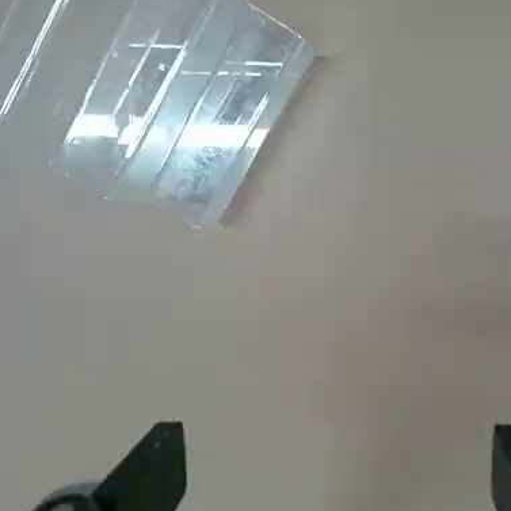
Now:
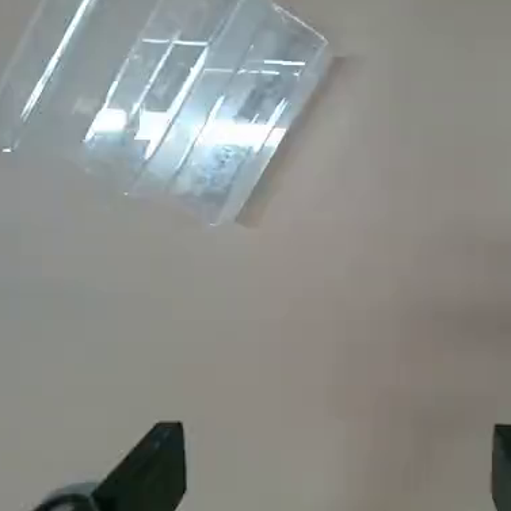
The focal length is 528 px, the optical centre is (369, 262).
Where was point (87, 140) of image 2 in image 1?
[65, 145]
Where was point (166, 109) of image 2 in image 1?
[143, 112]
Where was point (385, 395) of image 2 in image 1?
[374, 395]
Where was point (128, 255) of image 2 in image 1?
[111, 261]
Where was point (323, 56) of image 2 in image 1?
[302, 56]
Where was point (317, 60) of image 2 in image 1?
[296, 60]
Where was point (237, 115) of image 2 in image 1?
[218, 117]
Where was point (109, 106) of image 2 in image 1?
[85, 111]
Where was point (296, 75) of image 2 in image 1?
[275, 75]
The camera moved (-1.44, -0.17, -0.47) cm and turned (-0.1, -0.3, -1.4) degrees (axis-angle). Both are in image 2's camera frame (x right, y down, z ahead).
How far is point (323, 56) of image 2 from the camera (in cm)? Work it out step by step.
Same point in image 1: (302, 56)
Lens distortion: small
Corrected for the turn = (302, 56) rotated by (0.1, 0.3, 1.4) degrees = (310, 54)
Parallax in x = 310 - 323 = -13 px
Pixels from centre = 310 - 369 = -59 px
Depth = (focal length * move right - pixels from centre * move ahead) / parallax = (528 * (-1.44) - (-59) * (-0.47)) / (-13) = (-760.32 - 27.73) / (-13) = -788.05 / (-13) = 60.6 cm
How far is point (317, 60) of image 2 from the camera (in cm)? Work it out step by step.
Same point in image 1: (296, 60)
Lens distortion: small
Corrected for the turn = (296, 60) rotated by (0.1, 0.3, 1.4) degrees = (304, 57)
Parallax in x = 304 - 317 = -13 px
Pixels from centre = 304 - 369 = -65 px
Depth = (focal length * move right - pixels from centre * move ahead) / parallax = (528 * (-1.44) - (-65) * (-0.47)) / (-13) = (-760.32 - 30.55) / (-13) = -790.87 / (-13) = 60.8 cm
